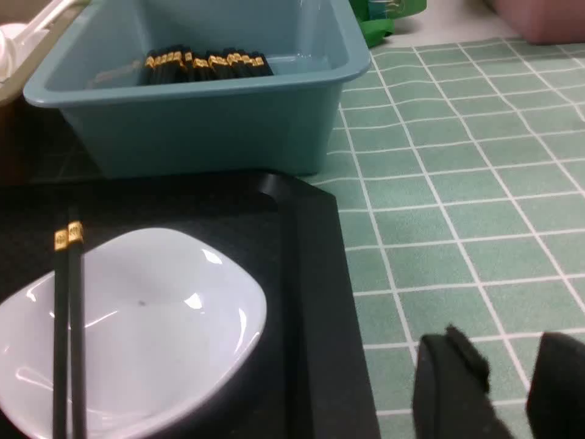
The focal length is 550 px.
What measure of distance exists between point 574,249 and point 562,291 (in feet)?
0.134

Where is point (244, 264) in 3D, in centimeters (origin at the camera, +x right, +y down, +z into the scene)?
(-3.0, 2.9, 34.7)

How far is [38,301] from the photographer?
0.964 feet

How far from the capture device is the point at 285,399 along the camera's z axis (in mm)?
265

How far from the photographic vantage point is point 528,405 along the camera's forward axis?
0.110 meters

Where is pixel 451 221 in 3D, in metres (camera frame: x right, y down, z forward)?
(0.108, 0.001, 0.375)

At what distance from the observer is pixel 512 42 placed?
61.8cm

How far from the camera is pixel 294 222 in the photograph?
33.7 cm

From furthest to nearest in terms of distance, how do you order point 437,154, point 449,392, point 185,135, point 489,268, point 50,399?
point 437,154 → point 185,135 → point 489,268 → point 50,399 → point 449,392

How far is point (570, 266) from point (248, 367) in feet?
0.662

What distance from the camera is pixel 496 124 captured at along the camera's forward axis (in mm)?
477

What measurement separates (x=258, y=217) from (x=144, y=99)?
10.8 cm

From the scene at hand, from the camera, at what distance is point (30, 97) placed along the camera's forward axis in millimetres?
358

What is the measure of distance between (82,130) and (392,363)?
254mm

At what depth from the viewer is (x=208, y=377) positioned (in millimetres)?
252

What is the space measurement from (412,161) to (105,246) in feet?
0.797

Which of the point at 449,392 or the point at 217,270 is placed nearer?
the point at 449,392

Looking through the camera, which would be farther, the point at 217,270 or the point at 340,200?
the point at 340,200

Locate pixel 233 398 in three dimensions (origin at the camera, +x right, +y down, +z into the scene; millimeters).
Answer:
(-29, 87, 267)

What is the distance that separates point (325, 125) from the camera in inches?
15.64

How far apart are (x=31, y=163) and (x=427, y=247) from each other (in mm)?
311

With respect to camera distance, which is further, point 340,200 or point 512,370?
point 340,200

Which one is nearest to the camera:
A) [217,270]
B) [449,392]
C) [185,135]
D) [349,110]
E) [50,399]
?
[449,392]
